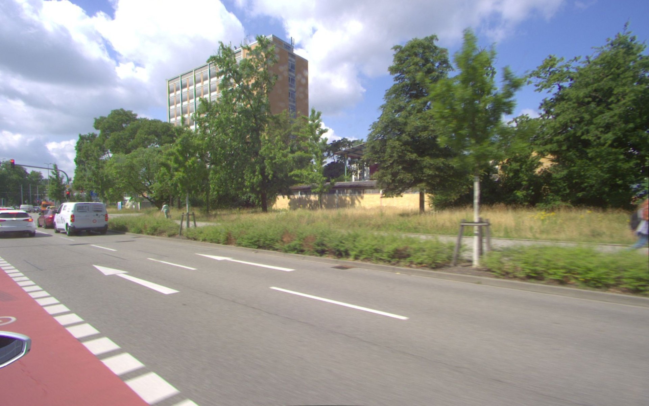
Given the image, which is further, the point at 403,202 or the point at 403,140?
the point at 403,202

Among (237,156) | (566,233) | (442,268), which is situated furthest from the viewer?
(237,156)

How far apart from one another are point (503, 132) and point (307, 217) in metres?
13.8

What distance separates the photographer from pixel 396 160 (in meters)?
19.9

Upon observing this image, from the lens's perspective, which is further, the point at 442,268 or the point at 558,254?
the point at 442,268

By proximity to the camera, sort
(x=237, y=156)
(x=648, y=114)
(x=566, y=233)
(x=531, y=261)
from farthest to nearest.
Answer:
(x=237, y=156), (x=648, y=114), (x=566, y=233), (x=531, y=261)

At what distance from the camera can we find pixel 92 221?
62.8 feet

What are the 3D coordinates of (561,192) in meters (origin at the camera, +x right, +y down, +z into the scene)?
(15.15, -1.03, 21.24)

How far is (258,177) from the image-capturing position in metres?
27.8

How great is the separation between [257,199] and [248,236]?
30169 millimetres

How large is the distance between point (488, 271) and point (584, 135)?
19.5 meters

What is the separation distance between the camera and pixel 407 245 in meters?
8.84

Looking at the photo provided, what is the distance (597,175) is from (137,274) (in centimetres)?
2087

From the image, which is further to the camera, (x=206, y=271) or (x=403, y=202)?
(x=403, y=202)

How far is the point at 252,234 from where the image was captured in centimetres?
1229

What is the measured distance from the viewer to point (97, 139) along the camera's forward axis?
66.1 m

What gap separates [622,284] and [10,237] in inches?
946

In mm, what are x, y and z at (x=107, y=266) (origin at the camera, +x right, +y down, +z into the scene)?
(-5899, 1478, 8993)

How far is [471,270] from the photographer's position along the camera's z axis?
7493 mm

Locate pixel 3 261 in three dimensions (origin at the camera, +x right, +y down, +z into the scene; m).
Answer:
(-9.38, 1.45, 9.69)

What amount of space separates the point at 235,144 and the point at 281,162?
6450 mm

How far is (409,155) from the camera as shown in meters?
19.1

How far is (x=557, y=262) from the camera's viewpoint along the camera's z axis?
6559mm
